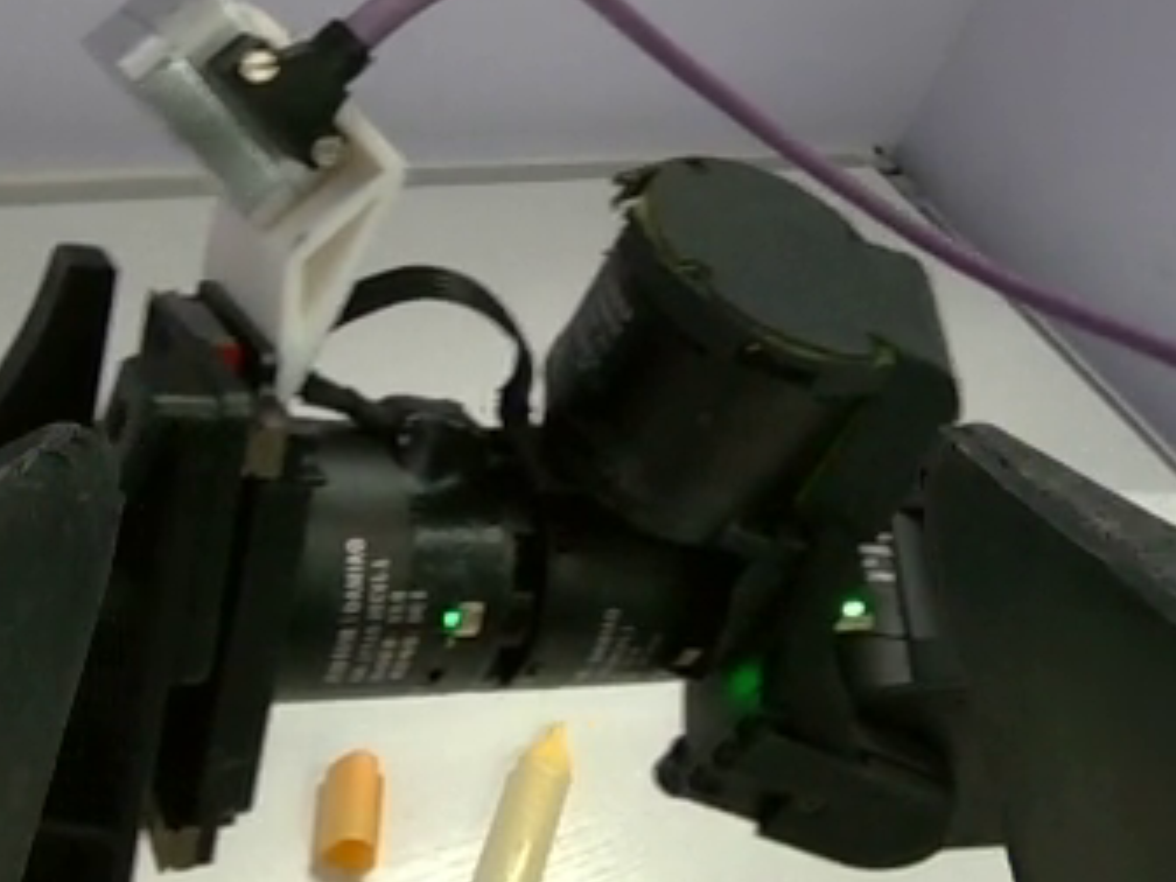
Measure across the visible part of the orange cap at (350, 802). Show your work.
Physical span ~ 4.6 cm
Edge pixels: (341, 880), (357, 751)
Apparent span = sqrt((357 - 341)**2 + (880 - 751)**2) = 130 px
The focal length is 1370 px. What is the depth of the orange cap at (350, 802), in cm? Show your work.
Distance = focal length * physical span / apparent span = 1370 * 4.6 / 130 = 48.5 cm
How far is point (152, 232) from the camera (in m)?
0.762
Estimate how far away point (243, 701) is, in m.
0.236
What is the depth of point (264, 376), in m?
0.239
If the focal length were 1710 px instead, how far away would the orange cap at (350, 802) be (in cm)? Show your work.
Distance = focal length * physical span / apparent span = 1710 * 4.6 / 130 = 60.5 cm
